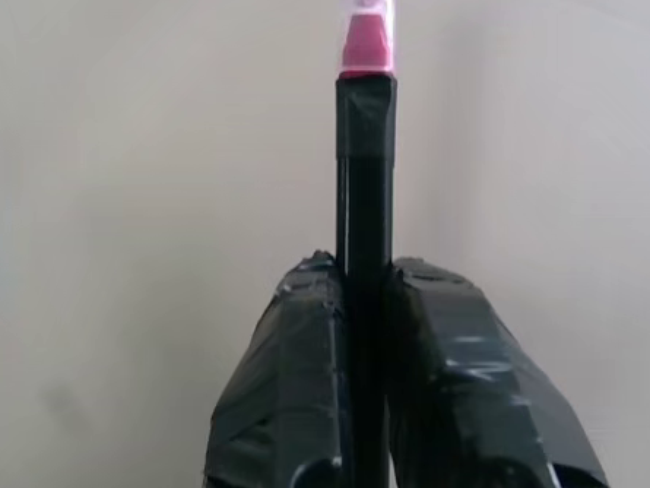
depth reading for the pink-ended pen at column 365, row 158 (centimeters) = 9.2
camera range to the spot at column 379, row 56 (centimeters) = 9.3
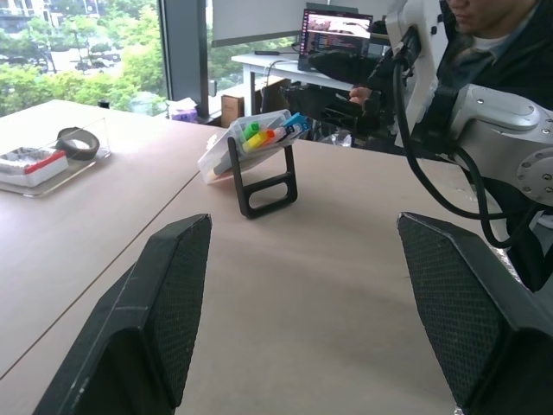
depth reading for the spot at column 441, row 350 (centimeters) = 7.5
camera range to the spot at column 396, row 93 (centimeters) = 21.0
